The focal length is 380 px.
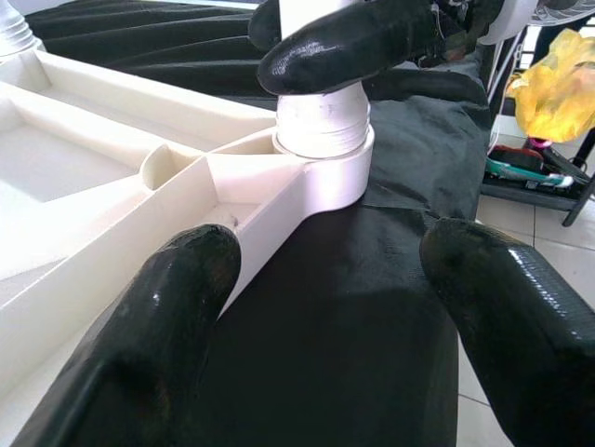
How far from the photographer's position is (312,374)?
0.16 meters

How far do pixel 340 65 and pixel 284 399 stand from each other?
13.7 centimetres

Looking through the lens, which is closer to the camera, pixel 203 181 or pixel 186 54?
pixel 203 181

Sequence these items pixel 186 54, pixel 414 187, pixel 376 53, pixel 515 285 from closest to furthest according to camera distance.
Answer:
pixel 515 285 → pixel 376 53 → pixel 414 187 → pixel 186 54

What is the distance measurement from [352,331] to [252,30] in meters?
0.16

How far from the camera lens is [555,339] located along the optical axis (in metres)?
0.06

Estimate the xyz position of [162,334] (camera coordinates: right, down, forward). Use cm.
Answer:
(-2.3, 1.8, 6.1)

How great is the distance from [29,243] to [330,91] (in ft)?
0.53

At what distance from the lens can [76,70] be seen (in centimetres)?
30.6

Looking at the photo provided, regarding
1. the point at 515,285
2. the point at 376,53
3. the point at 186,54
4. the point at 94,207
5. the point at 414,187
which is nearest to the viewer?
the point at 515,285

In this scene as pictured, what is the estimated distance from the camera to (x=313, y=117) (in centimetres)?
19.3

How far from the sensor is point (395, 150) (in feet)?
0.89

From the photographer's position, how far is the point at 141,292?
2.59 inches

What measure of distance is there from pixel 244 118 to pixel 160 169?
66 millimetres

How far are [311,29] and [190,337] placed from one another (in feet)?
0.43

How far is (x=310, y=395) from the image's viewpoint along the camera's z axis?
0.506 ft

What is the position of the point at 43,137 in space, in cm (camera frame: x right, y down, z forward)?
(-18.7, -6.2, 27.3)

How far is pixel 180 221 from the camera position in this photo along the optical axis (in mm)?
197

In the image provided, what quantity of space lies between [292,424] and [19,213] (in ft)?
0.61

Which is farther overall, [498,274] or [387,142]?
[387,142]

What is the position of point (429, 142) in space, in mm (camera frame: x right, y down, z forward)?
(94, -59, 279)

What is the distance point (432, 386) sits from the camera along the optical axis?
15.7 centimetres

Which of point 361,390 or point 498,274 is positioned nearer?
point 498,274
